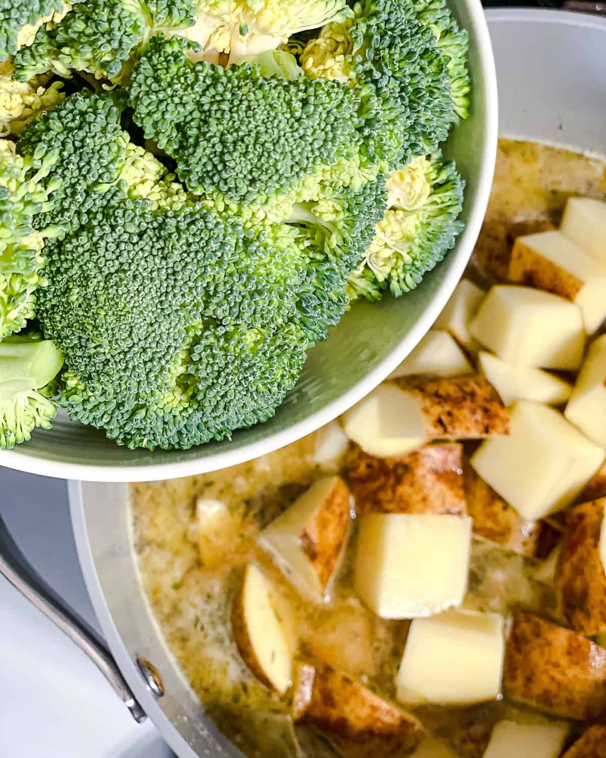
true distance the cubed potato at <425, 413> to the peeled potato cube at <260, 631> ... 0.072 m
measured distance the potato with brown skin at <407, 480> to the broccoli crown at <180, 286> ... 0.105 m
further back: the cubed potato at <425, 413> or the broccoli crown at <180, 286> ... the cubed potato
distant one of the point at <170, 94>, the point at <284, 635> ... the point at <284, 635>
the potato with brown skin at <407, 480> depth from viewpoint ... 0.277 m
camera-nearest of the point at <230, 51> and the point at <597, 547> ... the point at <230, 51>
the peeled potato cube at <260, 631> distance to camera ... 0.274 m
